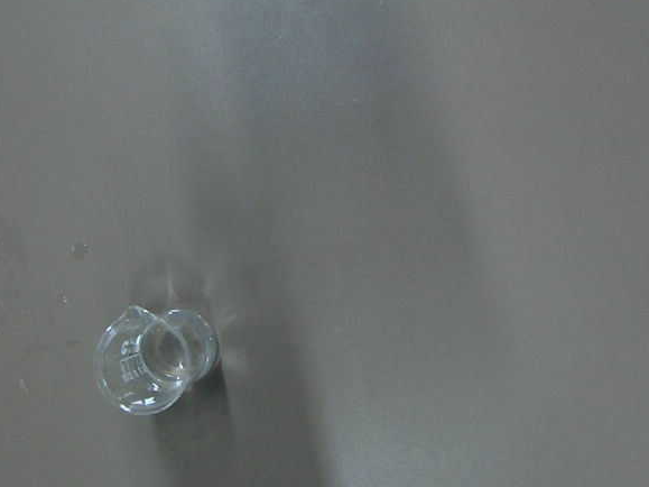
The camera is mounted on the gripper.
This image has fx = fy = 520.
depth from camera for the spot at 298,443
Around 311 millimeters.
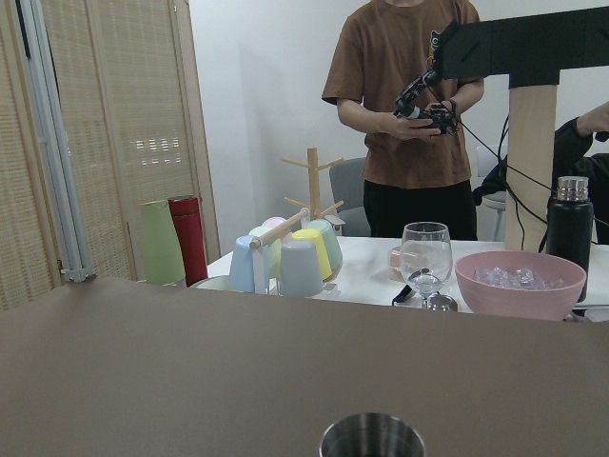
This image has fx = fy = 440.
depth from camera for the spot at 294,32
Around 2484 millimeters.
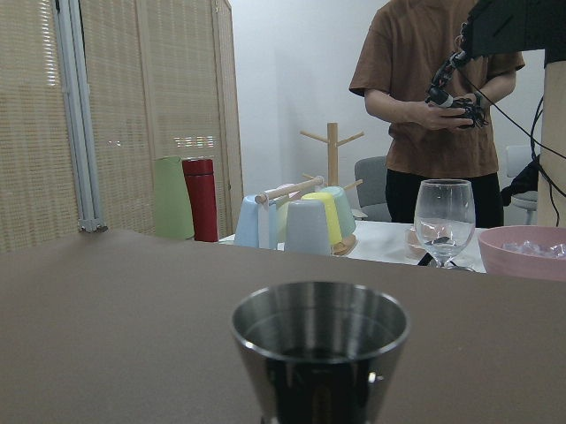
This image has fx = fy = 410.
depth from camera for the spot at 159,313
Around 391 millimeters.
